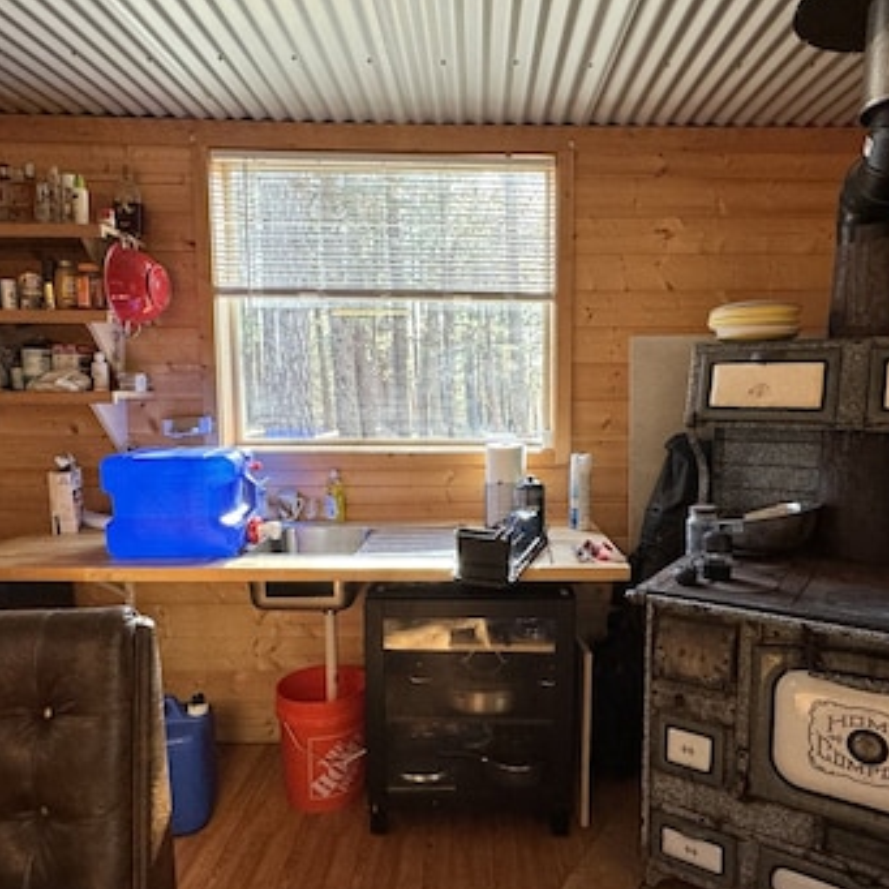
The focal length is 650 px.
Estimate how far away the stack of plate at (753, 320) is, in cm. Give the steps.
Opposite edges: (706, 321), (801, 321)
Real span ≈ 29.9 cm
Span in the image = 801 − 706 = 95 px
Depth = focal length × real span ÷ span in the image = 650 × 29.9 ÷ 95 = 204.6 cm
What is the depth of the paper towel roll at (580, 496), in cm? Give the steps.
Opposite edges: (581, 452), (577, 530)
Real span ≈ 29.3 cm
Span in the image = √((581 − 577)² + (530 − 452)²) = 78 px
Depth = focal length × real span ÷ span in the image = 650 × 29.3 ÷ 78 = 244.2 cm
